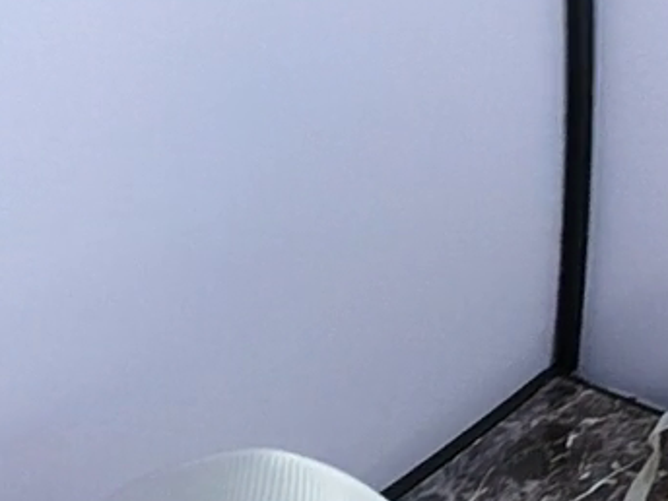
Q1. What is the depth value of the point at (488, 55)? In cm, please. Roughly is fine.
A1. around 70 cm

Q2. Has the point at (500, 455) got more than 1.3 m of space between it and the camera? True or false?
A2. false

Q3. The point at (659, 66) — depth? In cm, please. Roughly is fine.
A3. around 73 cm

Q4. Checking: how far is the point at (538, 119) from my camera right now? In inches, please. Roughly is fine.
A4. around 31 in

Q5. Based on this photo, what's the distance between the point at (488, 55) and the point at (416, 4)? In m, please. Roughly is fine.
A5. around 0.13 m

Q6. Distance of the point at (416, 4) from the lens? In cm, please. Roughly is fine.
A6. around 62 cm

